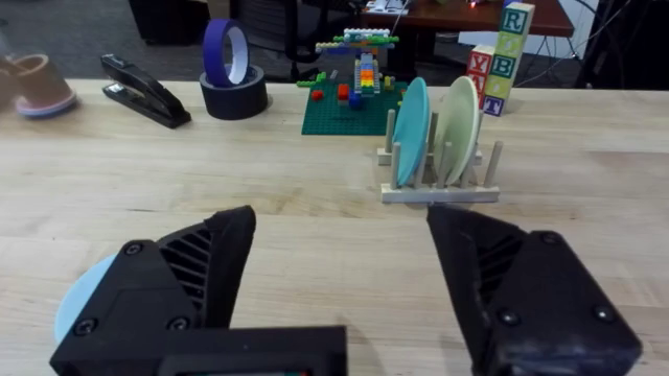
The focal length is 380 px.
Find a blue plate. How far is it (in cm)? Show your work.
Location: (410, 135)
Opposite edges: (402, 183), (419, 77)
Size in the image = √((419 − 402)² + (183 − 77)²) = 107 px
Real size ≈ 11.0 cm
Distance = focal length × real size / size in the image = 380 × 11.0 / 107 = 39.1 cm
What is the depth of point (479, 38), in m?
2.800
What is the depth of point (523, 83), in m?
2.215
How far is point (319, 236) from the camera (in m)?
0.381
